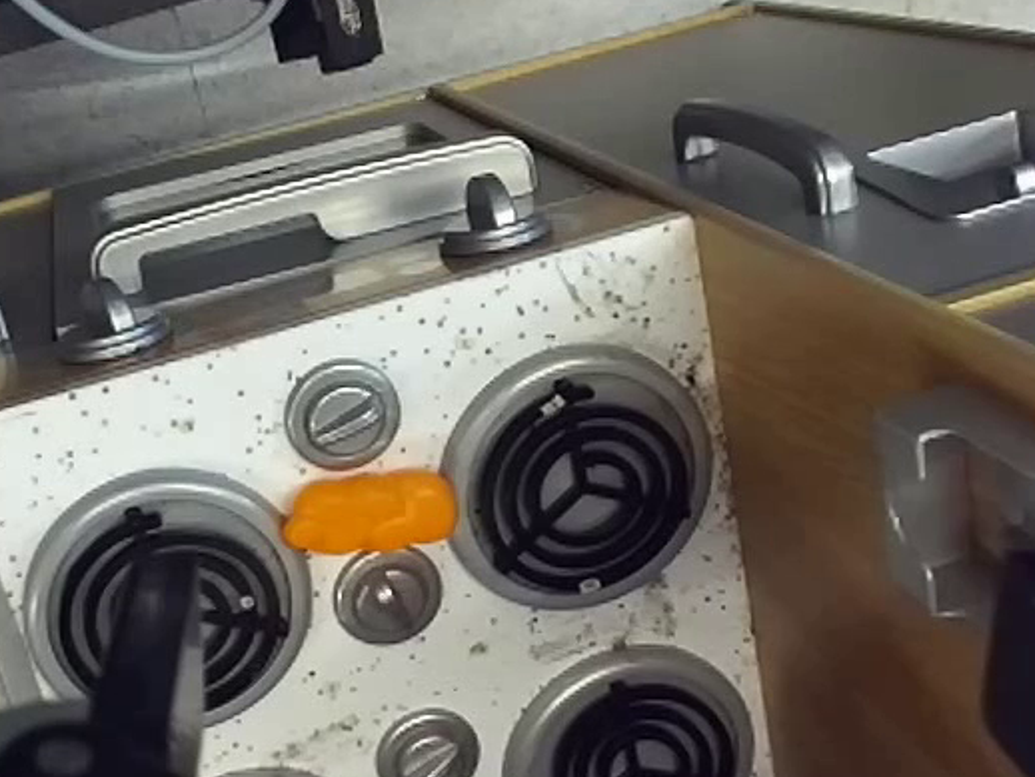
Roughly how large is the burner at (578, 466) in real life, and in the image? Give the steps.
Physical span ≈ 12.0 cm
Endpoints: (563, 351), (596, 605)
Span in the image = √((596 − 563)² + (605 − 351)²) = 256 px
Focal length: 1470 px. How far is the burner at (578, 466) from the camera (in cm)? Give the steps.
Distance from the camera = focal length × physical span / span in the image = 1470 × 12.0 / 256 = 68.9 cm
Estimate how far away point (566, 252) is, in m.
0.666
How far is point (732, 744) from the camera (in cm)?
71.3
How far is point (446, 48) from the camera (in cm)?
122.3
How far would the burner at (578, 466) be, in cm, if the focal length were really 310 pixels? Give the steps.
Distance from the camera = focal length × physical span / span in the image = 310 × 12.0 / 256 = 14.5 cm
